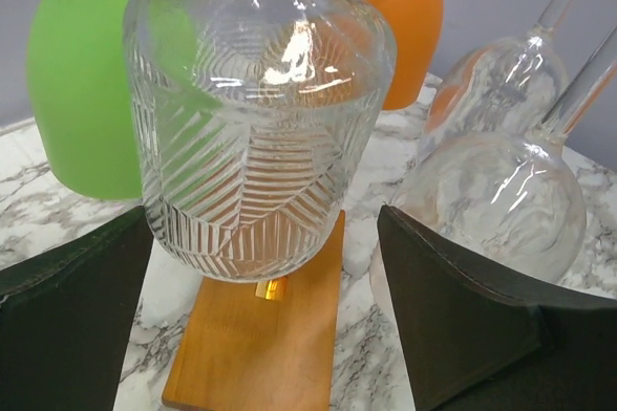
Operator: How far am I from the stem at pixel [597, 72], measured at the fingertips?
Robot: Approx. 11.3 centimeters.
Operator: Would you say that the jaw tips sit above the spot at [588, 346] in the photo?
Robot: Yes.
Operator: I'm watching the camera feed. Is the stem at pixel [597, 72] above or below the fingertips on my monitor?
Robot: Above.
